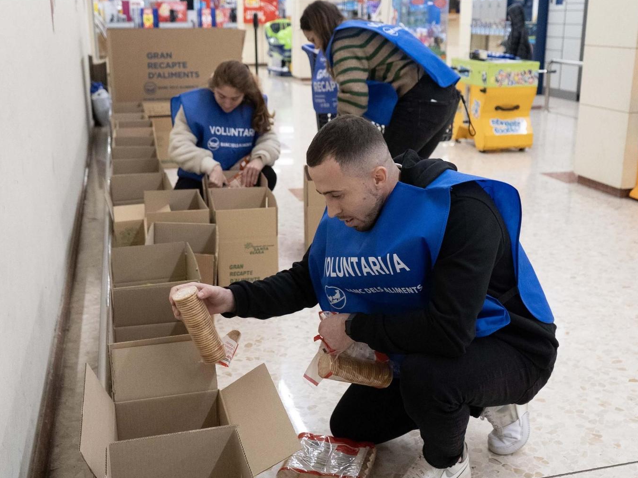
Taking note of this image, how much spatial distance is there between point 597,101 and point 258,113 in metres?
2.92

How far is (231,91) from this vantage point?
11.4 feet

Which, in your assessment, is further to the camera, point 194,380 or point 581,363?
point 581,363

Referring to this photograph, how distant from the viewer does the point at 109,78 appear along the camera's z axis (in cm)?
647

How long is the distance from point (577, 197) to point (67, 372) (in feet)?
12.6

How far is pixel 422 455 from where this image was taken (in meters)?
2.02

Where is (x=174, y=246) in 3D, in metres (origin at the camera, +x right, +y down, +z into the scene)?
(-0.52, 0.03, 2.70)

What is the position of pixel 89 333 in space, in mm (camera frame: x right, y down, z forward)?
(-931, 384, 3027)

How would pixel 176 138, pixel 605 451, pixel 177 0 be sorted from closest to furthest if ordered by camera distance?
pixel 605 451
pixel 176 138
pixel 177 0

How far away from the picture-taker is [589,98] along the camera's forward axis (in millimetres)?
5458

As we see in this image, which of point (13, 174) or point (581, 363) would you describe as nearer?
point (13, 174)

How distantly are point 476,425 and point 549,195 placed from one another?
10.8ft

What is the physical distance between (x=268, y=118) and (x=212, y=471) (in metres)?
2.37

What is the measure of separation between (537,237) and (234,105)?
1948mm

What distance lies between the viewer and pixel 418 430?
93.3 inches

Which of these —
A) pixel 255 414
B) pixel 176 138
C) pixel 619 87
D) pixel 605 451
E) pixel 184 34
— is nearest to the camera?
pixel 255 414

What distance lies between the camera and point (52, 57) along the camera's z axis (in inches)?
145

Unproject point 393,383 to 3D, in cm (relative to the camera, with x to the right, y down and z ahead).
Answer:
(22, 42, 215)

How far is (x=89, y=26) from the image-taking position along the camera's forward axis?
9.32 metres

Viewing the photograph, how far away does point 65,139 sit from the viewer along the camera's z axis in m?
4.04

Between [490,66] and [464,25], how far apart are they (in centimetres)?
578

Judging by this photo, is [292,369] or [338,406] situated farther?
[292,369]

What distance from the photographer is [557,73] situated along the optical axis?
11.9 metres
